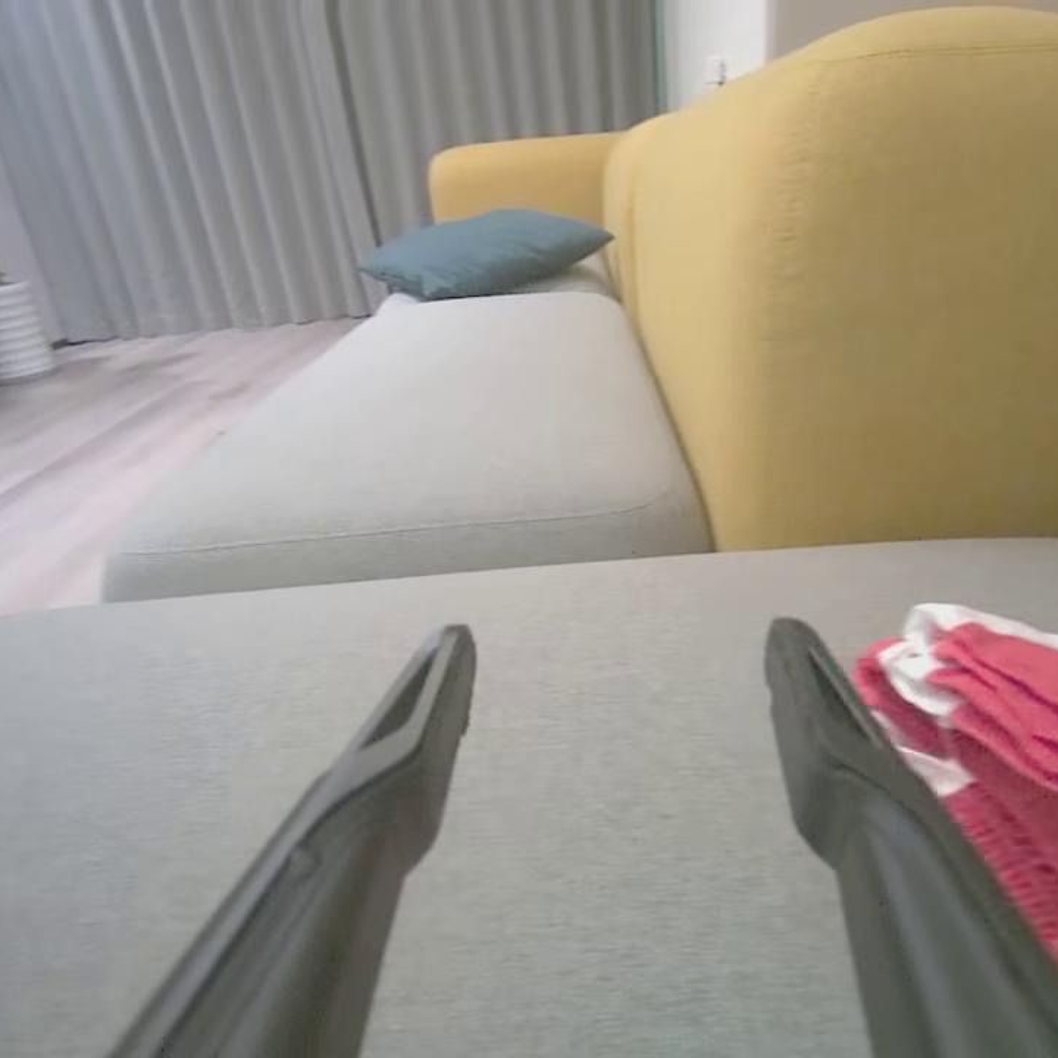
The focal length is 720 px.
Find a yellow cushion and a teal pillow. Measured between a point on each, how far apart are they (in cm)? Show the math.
Yellow cushion: at (905, 200), depth ≈ 45.6 cm
Teal pillow: at (462, 259), depth ≈ 157.2 cm
Difference in the image plane ≈ 69.4 cm
Depth difference = 157.2 - 45.6 = 111.6 cm
Distance = √(difference in the image plane² + depth difference²) = √(69.4² + 111.6²) = 131.4 cm
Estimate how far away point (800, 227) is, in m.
0.477
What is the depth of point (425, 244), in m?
1.678
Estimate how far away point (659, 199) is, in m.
1.006
